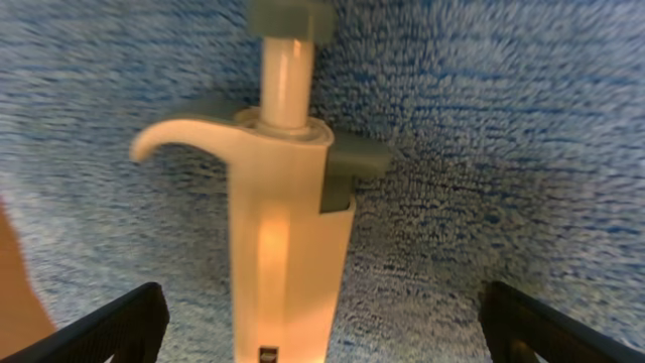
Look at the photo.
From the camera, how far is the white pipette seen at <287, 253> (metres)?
About 0.075 metres
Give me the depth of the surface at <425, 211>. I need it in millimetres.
About 92 millimetres
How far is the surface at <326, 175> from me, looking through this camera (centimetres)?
About 7.1 centimetres
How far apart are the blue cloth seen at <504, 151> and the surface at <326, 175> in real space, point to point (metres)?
About 0.046 metres
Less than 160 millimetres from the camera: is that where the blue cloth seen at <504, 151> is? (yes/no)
Yes
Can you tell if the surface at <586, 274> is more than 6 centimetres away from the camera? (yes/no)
Yes
